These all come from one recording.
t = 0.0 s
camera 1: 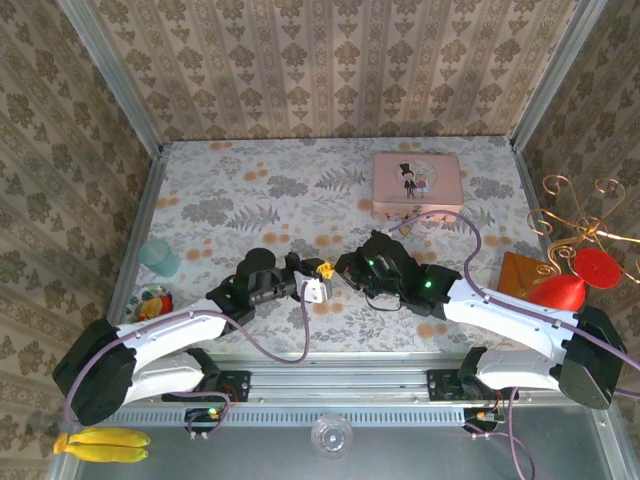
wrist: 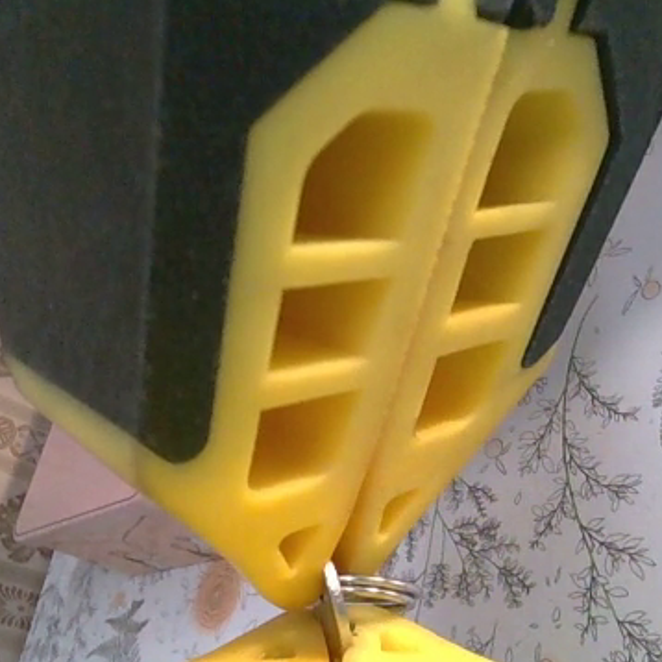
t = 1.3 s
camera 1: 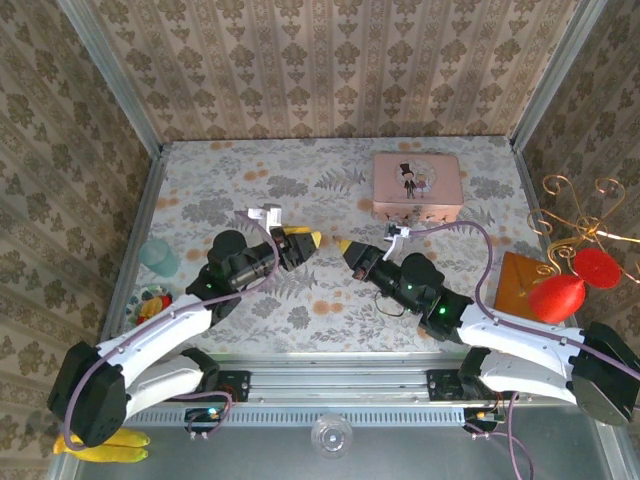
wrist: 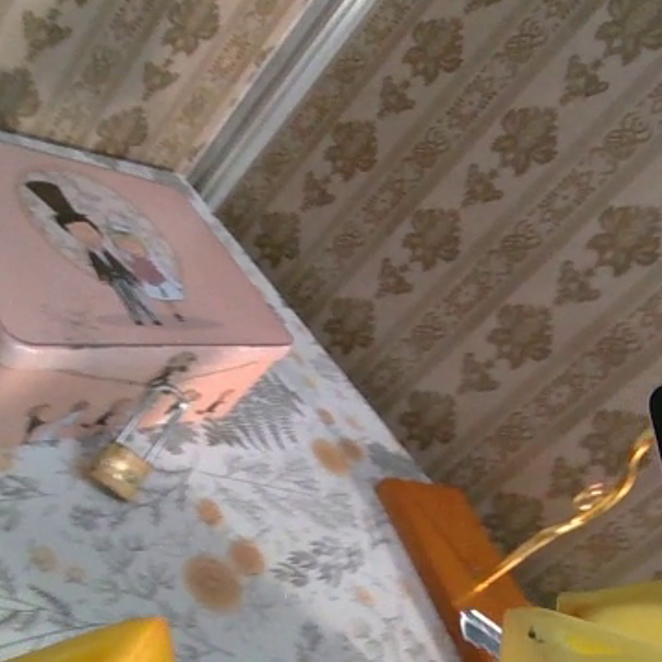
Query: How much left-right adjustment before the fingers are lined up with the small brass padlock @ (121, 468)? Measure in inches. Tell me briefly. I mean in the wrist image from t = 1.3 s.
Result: Estimate: 4.8 in to the left.
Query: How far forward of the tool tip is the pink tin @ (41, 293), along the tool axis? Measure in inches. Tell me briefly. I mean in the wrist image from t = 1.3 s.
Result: Around 11.4 in to go.
